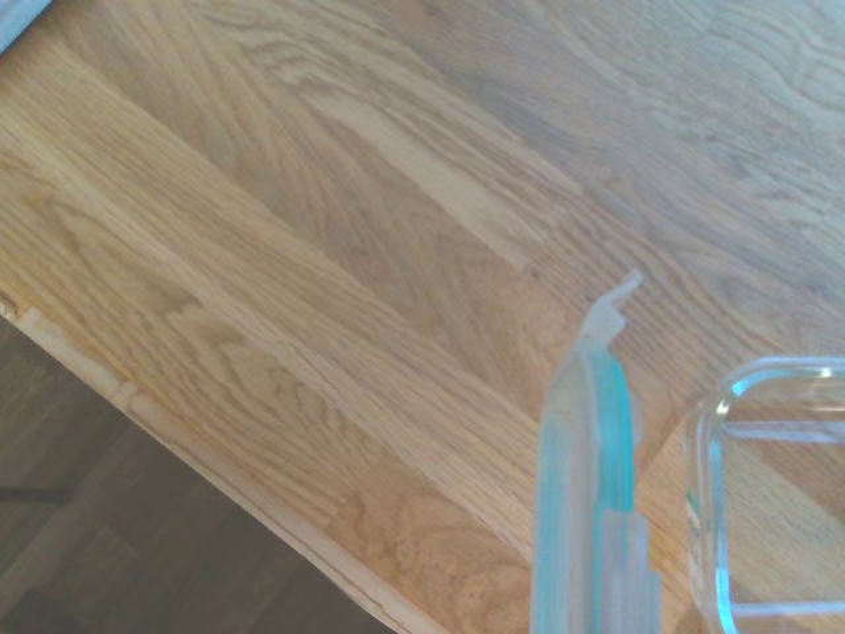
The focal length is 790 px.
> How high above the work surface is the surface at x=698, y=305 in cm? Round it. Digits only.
0
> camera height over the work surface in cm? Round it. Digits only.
36
